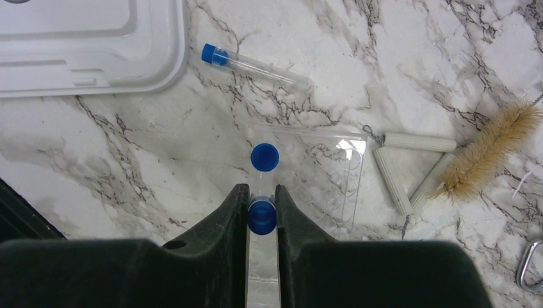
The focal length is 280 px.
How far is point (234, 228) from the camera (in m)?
0.089
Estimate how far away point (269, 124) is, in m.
0.215
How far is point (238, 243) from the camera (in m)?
0.090
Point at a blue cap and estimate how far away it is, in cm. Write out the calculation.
Location: (264, 154)
Edge pixels: (265, 143), (265, 171)
Apparent size = 171 - 143 = 28 px
True size ~ 1.3 cm
Distance = focal length * true size / apparent size = 280 * 1.3 / 28 = 13.0 cm
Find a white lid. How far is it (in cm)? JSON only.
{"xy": [84, 46], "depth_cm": 19.4}
